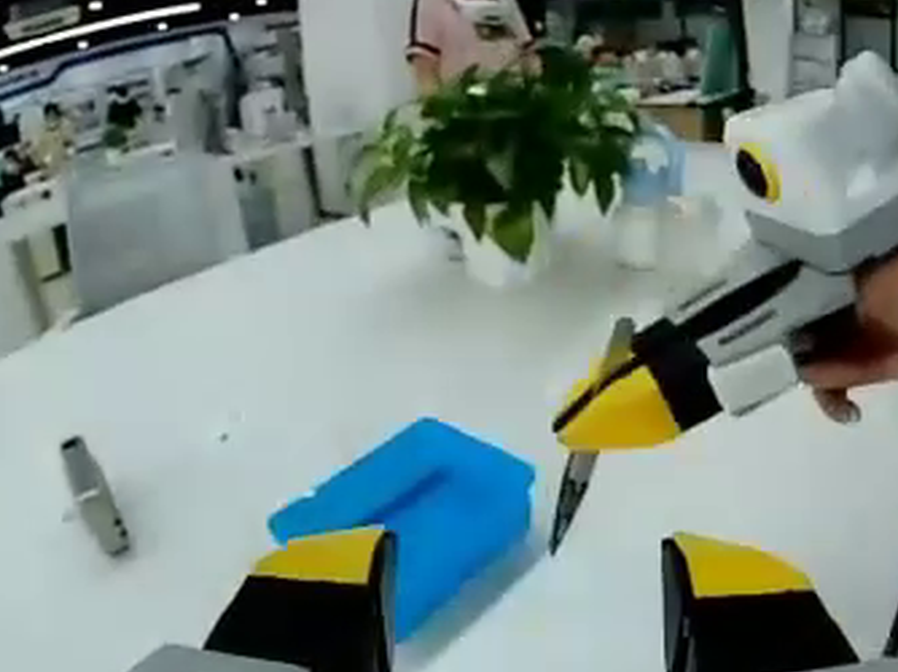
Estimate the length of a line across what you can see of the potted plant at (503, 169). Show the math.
Real size: about 22.8 cm
Edges: (445, 90), (547, 228)
Apparent size = sqrt((547 - 445)^2 + (228 - 90)^2) = 172 px
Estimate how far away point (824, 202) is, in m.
0.188
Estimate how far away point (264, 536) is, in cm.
38.5
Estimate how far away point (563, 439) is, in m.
0.230
